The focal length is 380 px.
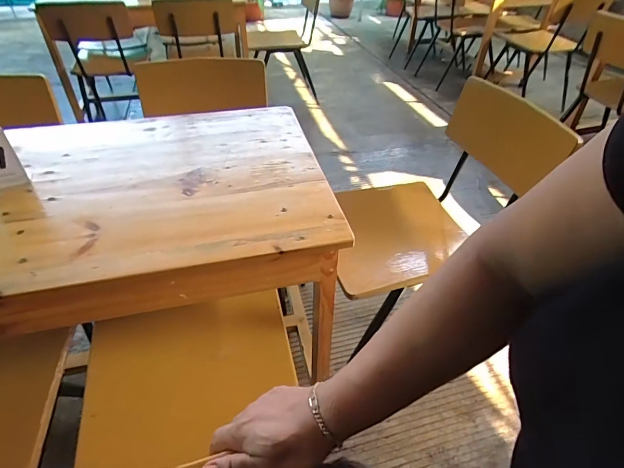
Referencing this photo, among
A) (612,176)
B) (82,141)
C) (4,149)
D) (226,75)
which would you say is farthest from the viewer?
(226,75)

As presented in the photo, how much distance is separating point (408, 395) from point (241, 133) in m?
0.78

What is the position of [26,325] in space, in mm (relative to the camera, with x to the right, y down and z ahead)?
(-480, 153, 643)

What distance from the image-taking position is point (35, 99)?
1.07 meters

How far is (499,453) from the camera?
108.2 cm

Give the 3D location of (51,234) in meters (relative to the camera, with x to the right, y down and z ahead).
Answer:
(-0.457, 0.000, 0.669)

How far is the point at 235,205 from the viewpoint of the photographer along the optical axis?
2.418 ft

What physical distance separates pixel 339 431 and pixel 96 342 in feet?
2.01

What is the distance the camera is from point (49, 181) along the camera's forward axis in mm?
791

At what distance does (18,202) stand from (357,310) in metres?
1.06

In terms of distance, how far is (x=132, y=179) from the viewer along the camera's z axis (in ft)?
2.62

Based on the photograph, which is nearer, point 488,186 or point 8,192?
point 8,192

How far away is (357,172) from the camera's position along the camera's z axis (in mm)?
2110

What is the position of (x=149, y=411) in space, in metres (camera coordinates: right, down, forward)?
(-0.319, 0.347, 0.755)

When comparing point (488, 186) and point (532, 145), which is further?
point (488, 186)

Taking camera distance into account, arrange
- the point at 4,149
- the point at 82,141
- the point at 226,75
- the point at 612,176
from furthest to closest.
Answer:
the point at 226,75, the point at 82,141, the point at 4,149, the point at 612,176

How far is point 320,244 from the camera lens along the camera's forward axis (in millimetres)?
660

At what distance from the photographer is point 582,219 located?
0.916 ft

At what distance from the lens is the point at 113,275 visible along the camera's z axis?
1.987 ft

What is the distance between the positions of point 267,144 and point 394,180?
1334 millimetres

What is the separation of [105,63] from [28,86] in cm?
144.3

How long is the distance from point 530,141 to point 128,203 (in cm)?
126.0

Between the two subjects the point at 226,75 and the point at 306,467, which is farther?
the point at 226,75
